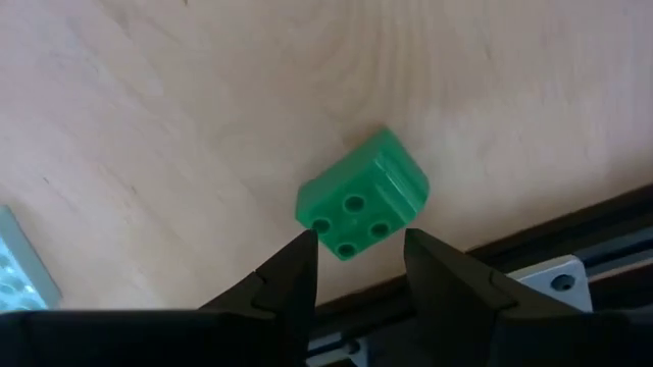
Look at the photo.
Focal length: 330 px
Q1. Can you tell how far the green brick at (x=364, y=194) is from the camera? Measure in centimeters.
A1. 12.2 cm

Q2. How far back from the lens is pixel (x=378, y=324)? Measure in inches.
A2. 6.5 in

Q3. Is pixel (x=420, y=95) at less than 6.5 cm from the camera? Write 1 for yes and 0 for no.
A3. 0

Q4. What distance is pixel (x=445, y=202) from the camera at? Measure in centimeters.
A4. 15.1 cm

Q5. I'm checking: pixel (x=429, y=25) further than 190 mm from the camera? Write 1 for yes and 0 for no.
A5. 0

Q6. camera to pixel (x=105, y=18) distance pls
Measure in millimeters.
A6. 108 mm

